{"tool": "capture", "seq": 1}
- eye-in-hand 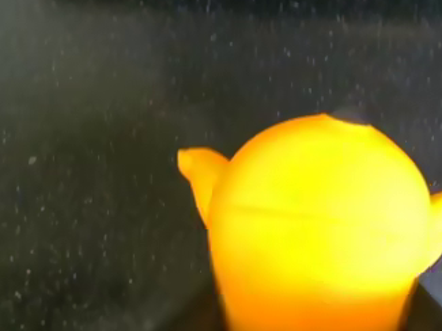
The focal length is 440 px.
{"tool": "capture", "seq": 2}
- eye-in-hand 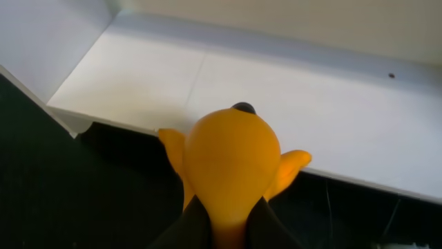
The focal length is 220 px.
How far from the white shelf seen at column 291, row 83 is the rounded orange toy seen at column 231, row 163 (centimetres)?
23.8
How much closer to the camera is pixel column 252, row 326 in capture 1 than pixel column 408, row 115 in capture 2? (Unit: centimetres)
19.5
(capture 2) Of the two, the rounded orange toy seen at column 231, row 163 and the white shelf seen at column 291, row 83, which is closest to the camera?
rounded orange toy
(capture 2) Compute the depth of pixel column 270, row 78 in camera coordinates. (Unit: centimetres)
29.4
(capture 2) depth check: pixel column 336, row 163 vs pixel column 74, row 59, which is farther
pixel column 74, row 59
